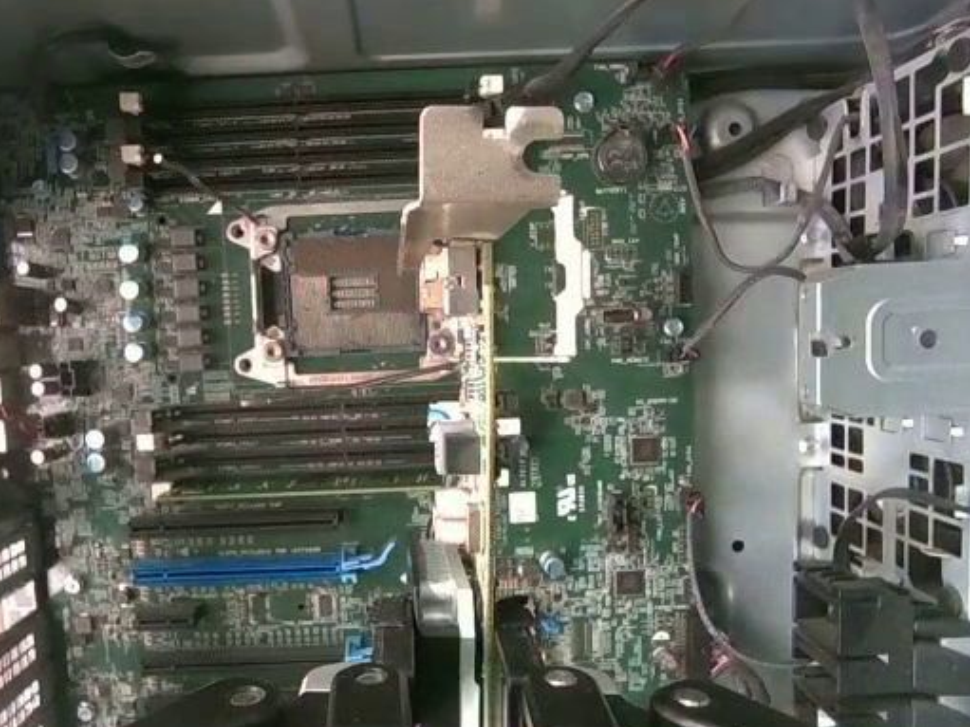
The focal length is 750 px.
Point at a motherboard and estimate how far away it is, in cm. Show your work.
Pixel: (270, 407)
Opposite edges: (19, 421), (686, 364)
Size in pixels = sqrt((686 - 19)**2 + (421 - 364)**2) = 669 px
Physical size ~ 28.3 cm
Distance = focal length * physical size / size in pixels = 750 * 28.3 / 669 = 31.7 cm
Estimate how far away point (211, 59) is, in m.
0.298
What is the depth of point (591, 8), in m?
0.261
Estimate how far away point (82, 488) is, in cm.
32.3
